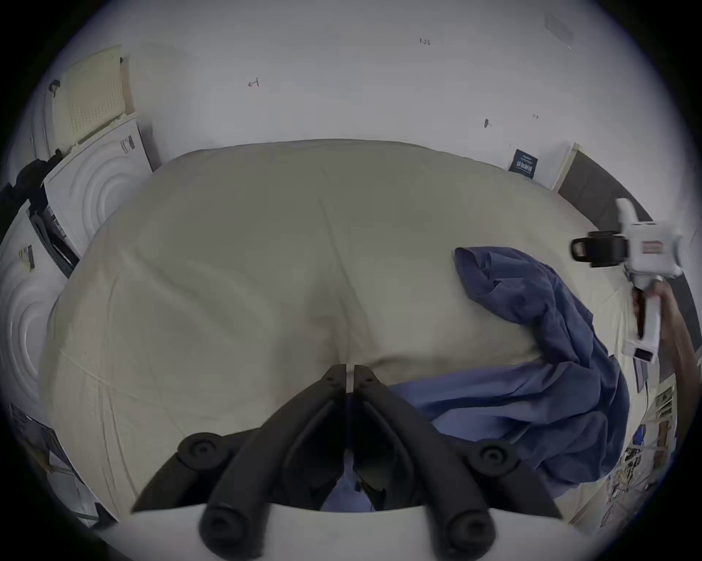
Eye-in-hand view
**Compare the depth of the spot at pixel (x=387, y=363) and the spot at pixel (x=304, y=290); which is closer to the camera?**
the spot at pixel (x=387, y=363)

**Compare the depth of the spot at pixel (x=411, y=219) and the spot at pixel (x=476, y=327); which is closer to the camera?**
the spot at pixel (x=476, y=327)

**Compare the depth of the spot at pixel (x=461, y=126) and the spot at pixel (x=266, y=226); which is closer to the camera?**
the spot at pixel (x=266, y=226)

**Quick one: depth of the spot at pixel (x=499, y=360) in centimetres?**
around 19.1 centimetres

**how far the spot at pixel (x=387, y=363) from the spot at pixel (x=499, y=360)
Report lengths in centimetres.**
around 13.8 centimetres

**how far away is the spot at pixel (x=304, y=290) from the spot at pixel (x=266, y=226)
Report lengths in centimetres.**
around 14.5 centimetres

